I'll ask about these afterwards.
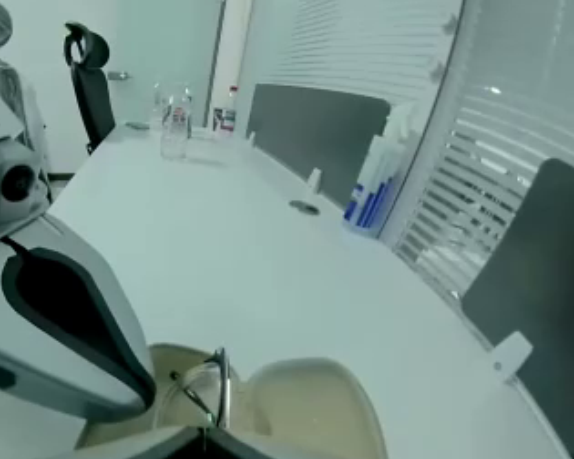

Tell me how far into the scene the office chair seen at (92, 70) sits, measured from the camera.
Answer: About 78.9 cm from the camera.
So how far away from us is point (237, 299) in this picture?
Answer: That's 28.0 cm.
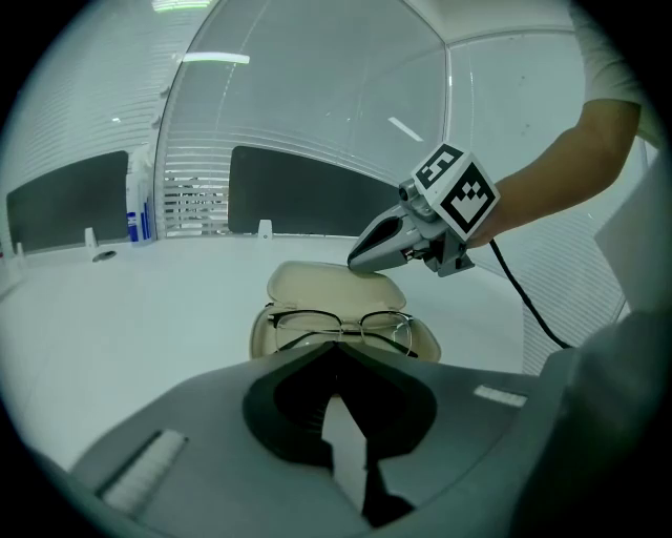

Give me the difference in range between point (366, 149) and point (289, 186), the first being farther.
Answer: by 10.6 cm
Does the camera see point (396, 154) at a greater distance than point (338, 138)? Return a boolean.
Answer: True
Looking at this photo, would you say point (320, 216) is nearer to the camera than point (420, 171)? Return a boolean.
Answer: False
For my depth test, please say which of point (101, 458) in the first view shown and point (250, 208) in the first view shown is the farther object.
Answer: Point (250, 208) in the first view shown sits farther back.
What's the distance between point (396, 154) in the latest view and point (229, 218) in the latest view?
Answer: Straight line: 71.8 cm.
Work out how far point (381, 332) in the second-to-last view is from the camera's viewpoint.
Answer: Approximately 31.2 cm.
